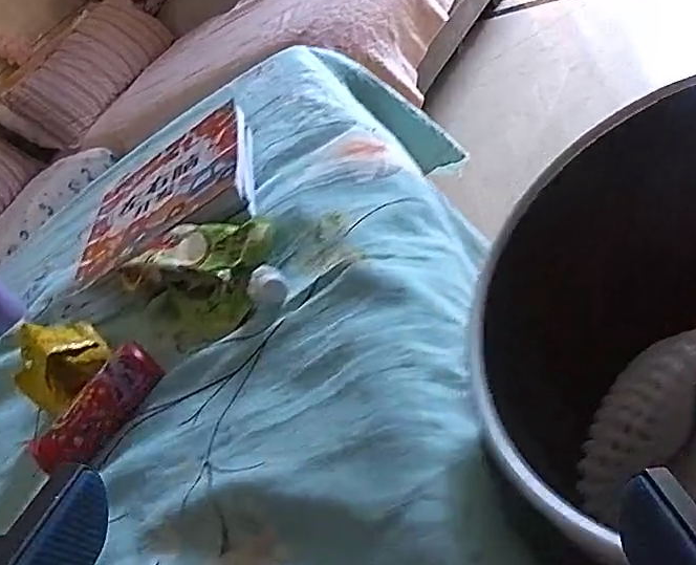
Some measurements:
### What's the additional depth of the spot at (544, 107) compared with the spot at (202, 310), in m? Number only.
0.96

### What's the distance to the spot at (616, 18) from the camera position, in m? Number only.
1.45

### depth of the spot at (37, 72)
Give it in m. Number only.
2.08

